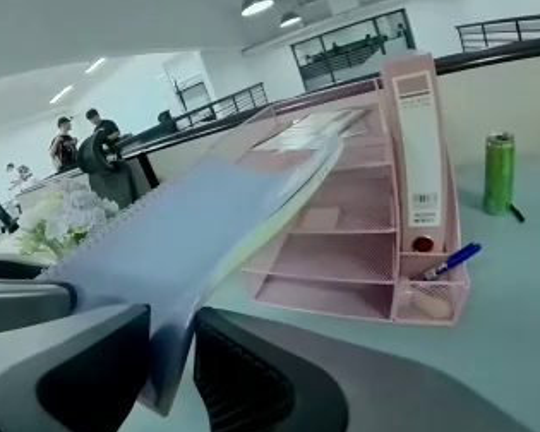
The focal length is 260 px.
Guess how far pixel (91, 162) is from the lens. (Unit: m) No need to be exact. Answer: 0.81 m.
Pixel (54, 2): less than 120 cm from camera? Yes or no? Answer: No.
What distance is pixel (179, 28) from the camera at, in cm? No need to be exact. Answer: 336 cm.
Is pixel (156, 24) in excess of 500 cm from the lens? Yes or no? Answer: No.
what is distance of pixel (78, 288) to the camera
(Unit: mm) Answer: 130 mm.
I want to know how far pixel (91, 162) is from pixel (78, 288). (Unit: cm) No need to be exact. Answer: 91 cm.
